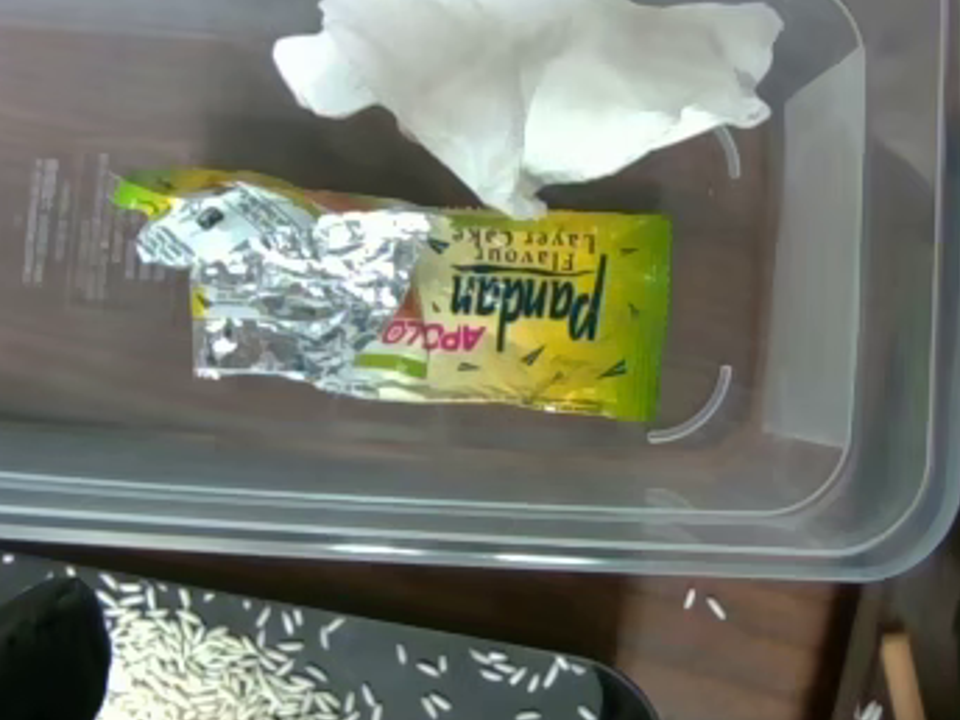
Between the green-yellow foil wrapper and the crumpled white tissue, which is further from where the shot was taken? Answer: the green-yellow foil wrapper
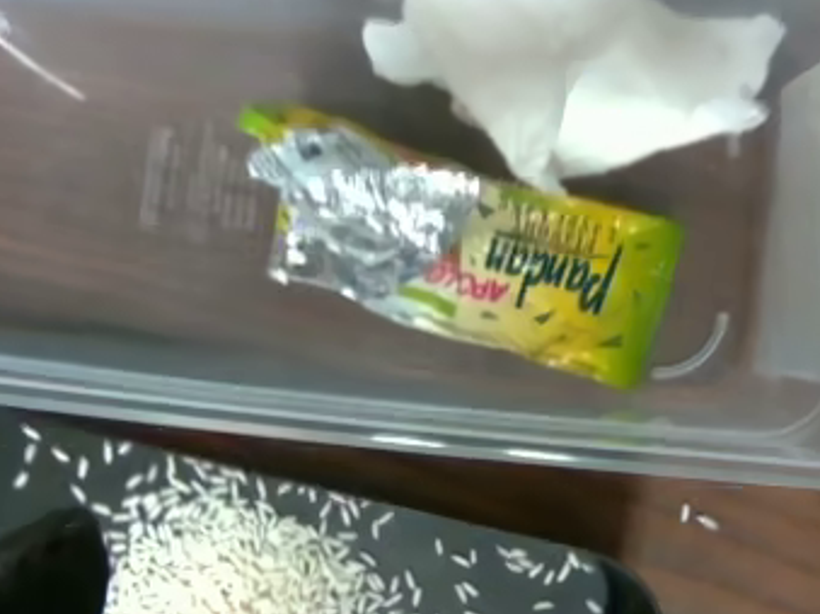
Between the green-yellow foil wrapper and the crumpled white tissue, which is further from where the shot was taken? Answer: the green-yellow foil wrapper
